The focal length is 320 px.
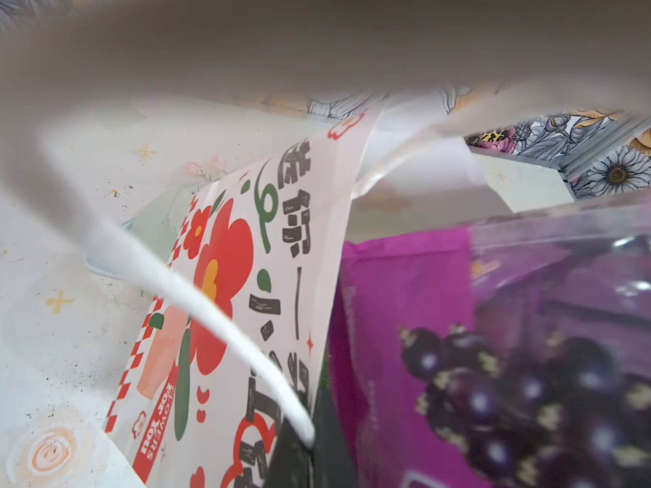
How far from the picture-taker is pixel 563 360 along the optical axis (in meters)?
0.089

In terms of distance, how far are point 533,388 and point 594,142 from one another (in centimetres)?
94.8

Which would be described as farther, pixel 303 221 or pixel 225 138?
pixel 225 138

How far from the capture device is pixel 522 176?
73.8cm

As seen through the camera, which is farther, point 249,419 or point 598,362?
point 249,419

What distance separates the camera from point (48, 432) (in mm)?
287

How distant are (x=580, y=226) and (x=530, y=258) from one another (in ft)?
0.049

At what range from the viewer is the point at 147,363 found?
21.1 centimetres

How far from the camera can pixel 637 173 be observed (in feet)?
2.407

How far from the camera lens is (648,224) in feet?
0.281

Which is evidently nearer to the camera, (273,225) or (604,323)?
(604,323)

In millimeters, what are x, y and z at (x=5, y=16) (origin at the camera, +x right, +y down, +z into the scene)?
(-459, -305, 420)

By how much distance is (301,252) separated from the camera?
0.108 meters

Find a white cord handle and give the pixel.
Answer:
(213, 310)

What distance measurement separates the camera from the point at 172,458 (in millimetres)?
148

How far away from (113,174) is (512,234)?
18.63 inches

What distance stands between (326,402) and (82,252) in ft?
1.293

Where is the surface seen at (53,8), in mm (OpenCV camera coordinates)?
(-390, -315, 422)
